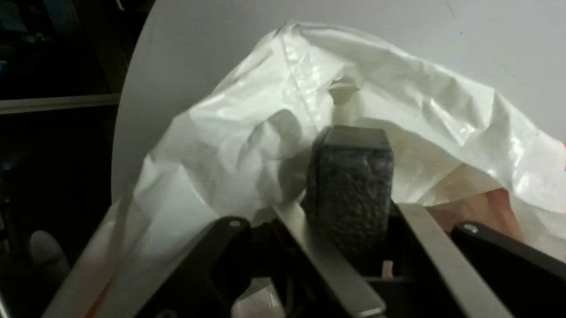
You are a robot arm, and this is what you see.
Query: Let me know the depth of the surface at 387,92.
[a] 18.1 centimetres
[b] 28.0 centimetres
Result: [a]
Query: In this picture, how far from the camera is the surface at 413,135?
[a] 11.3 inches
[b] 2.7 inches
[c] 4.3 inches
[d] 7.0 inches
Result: [d]
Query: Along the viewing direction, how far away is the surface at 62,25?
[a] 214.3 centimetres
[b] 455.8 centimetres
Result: [a]
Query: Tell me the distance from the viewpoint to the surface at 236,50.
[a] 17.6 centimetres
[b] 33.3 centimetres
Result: [b]
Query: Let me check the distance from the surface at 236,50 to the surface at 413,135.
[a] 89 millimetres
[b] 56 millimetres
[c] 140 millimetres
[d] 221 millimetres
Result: [d]
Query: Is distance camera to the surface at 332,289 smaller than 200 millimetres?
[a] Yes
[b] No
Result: [a]
